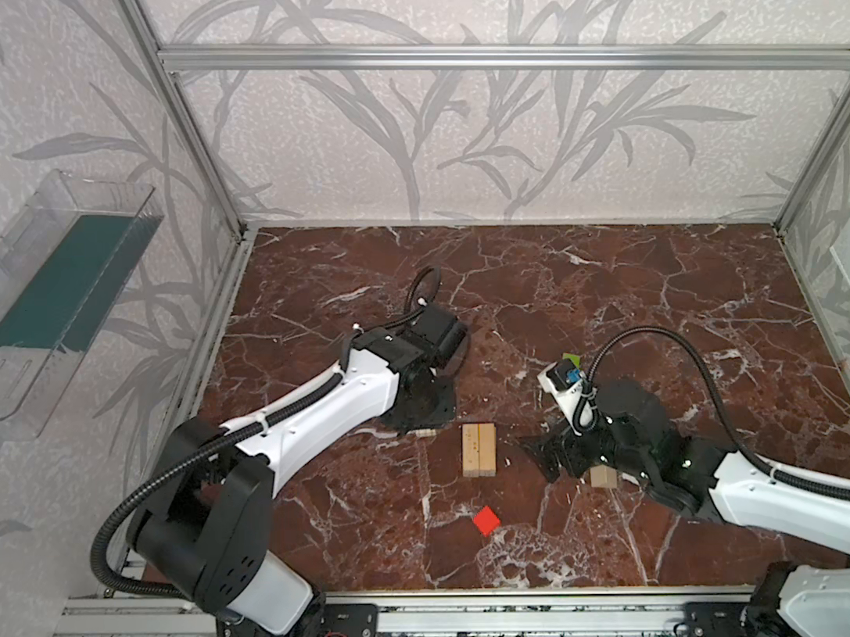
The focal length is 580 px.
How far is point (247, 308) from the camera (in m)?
1.107
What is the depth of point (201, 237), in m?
1.155
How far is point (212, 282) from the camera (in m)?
1.197
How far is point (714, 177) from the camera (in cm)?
120.5
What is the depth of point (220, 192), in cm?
117.4
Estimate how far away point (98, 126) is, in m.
0.852
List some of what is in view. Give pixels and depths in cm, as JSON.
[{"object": "red block", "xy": [486, 520], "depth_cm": 84.9}]
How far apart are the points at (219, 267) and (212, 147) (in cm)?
26.1
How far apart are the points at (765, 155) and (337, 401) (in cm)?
100.3
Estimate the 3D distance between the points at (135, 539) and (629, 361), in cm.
78.4
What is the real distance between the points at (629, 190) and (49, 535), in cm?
112.8
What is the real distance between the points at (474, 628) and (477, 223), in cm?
77.8
